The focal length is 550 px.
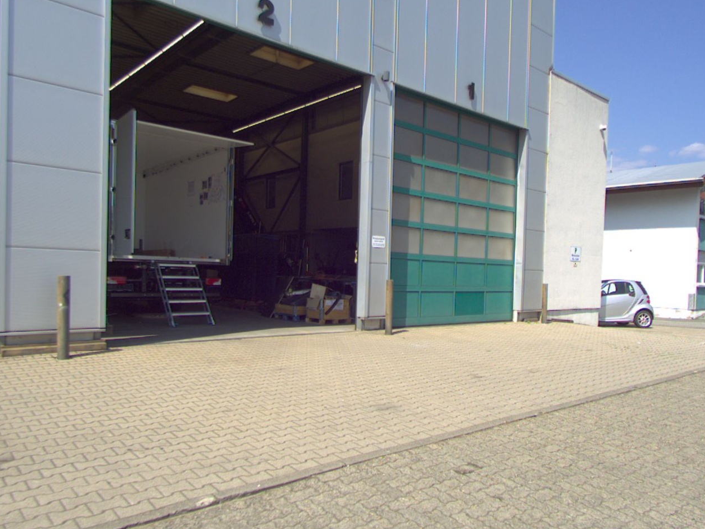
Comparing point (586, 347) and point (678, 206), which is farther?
point (678, 206)

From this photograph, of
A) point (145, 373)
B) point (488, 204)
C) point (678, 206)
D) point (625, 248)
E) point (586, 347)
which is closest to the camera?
point (145, 373)

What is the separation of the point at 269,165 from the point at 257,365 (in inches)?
759

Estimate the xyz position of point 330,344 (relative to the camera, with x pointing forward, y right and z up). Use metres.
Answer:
(9.05, -0.36, -1.26)

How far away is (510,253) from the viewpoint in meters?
14.1

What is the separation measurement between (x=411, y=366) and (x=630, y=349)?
204 inches

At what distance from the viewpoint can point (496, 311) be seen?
45.0 ft

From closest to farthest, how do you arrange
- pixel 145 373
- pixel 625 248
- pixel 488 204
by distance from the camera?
1. pixel 145 373
2. pixel 488 204
3. pixel 625 248

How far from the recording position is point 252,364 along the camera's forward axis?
712cm

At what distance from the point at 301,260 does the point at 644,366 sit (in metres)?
15.8

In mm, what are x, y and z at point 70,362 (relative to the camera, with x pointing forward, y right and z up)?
(6683, -3406, -1143)

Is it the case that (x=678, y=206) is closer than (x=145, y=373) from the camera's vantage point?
No

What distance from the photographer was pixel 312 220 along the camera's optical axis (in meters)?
22.8

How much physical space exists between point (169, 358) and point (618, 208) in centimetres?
2283

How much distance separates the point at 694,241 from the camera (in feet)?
73.2

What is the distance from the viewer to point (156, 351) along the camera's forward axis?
24.9 ft

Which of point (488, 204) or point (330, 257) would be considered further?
point (330, 257)

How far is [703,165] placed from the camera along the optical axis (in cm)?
2399

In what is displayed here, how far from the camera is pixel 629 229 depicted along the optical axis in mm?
24262

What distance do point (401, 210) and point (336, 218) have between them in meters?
10.2

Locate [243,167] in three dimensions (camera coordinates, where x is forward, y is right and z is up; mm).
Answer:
(27118, -5289, 4521)

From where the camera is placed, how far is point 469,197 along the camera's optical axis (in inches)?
509

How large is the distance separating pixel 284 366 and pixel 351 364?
0.95 metres
